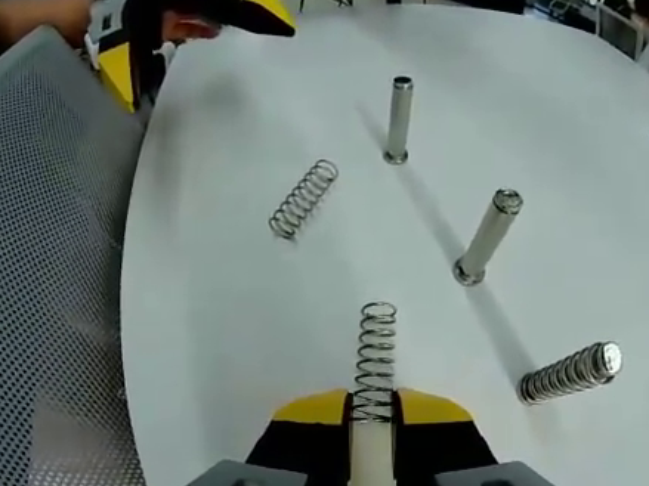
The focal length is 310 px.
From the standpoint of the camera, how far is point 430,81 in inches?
10.59

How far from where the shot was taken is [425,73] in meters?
0.281

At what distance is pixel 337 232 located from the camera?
17.1cm

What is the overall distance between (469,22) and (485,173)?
0.460 m

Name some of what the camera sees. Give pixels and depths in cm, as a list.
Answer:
- held spring [377, 341]: 13.4 cm

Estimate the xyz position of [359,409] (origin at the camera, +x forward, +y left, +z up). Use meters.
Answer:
(0.116, -0.013, -0.069)

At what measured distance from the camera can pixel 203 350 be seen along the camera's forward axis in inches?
5.45

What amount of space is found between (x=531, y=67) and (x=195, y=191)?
43.8 centimetres

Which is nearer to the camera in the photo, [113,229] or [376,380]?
[376,380]

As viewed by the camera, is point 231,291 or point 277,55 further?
point 277,55

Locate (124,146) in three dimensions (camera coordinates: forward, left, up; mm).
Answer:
(248, 196, 93)

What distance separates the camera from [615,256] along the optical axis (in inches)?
5.60

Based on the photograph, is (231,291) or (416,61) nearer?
(231,291)

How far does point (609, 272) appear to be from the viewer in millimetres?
137

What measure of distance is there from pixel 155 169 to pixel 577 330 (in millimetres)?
310

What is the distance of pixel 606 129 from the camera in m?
0.230

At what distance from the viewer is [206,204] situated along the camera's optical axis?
0.193 m

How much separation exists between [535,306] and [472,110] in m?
0.186
